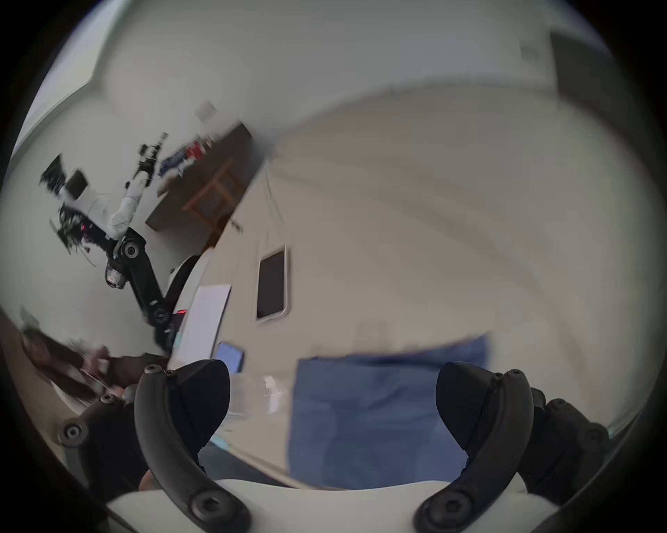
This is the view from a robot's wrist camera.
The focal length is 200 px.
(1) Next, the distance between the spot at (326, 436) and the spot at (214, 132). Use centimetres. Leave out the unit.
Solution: 174.6
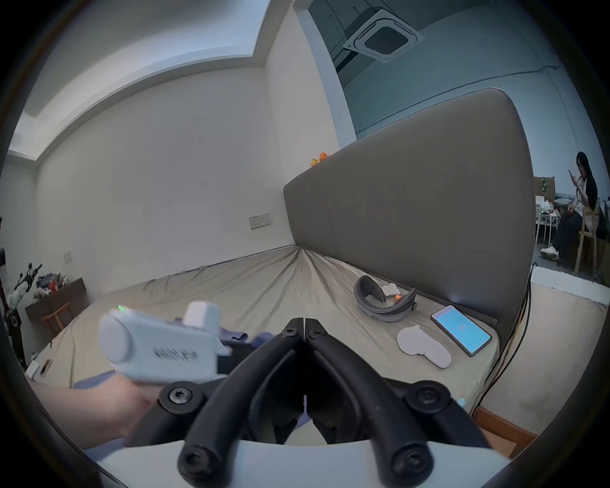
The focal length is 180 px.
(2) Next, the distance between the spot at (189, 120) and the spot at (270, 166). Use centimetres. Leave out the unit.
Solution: 84.4
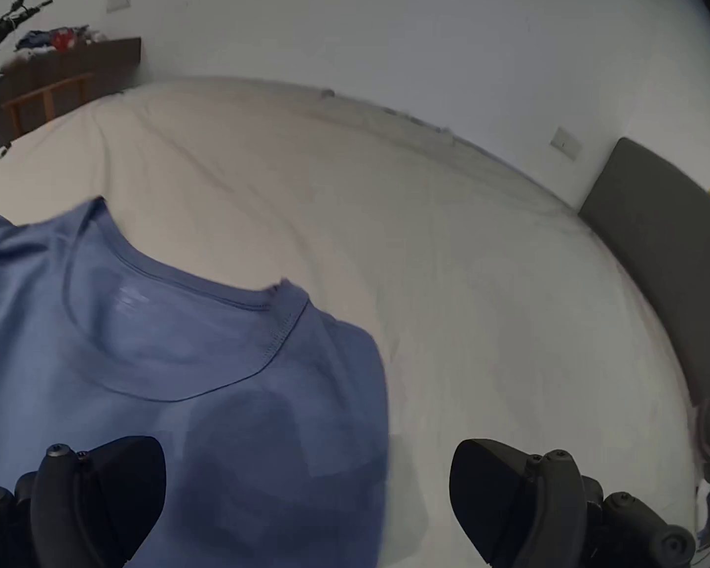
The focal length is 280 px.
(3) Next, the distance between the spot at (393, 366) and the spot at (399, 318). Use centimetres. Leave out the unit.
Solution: 4.5
